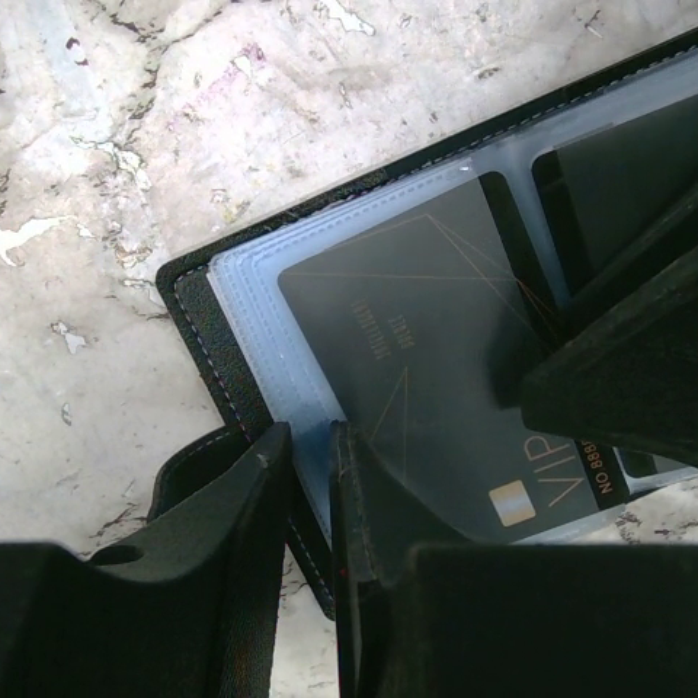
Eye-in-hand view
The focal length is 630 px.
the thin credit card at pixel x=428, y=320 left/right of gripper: Right.
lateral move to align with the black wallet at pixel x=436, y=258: Right 0.029m.
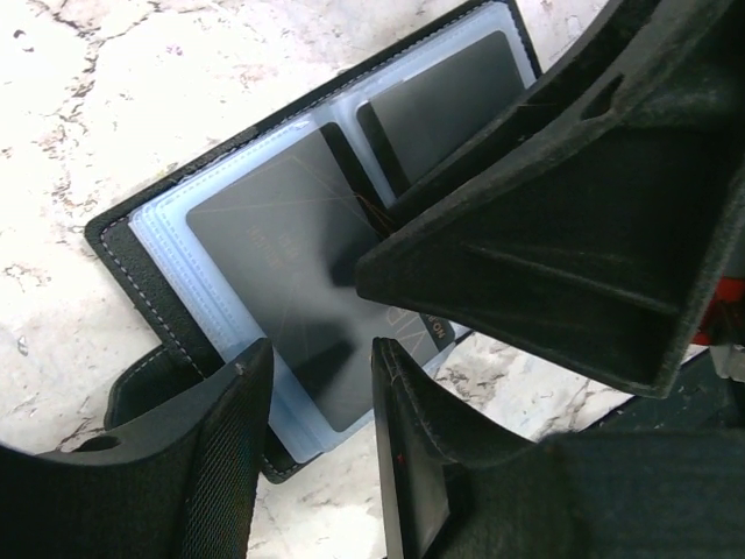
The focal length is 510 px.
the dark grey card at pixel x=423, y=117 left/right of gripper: Right.
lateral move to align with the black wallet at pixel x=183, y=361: Left 0.043m.
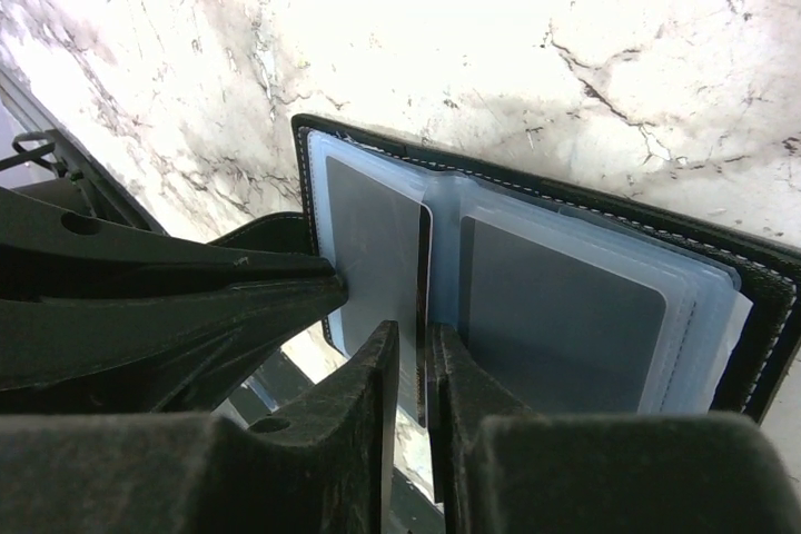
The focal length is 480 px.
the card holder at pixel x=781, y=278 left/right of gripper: Right.
